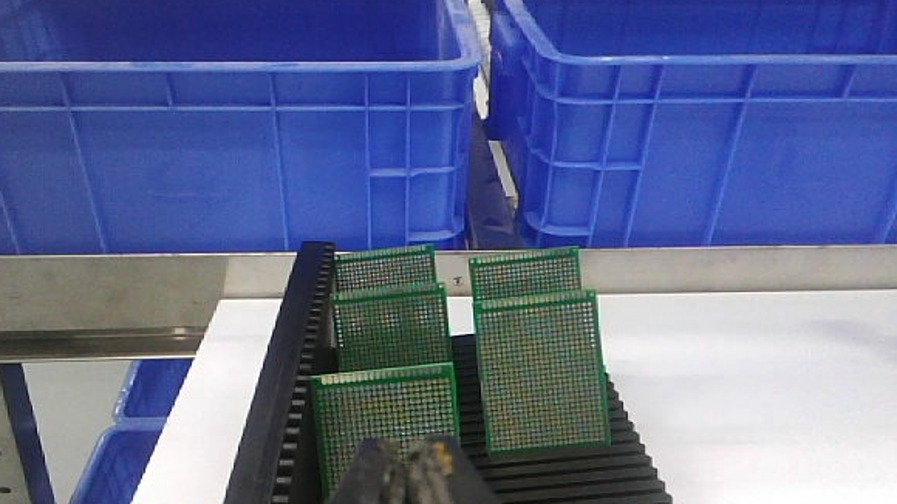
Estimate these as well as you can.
A grasp on the green perforated board located at [545, 395] requires a jaw opening of about 5.9cm.
The depth at the green perforated board located at [545, 395] is 37.0cm.
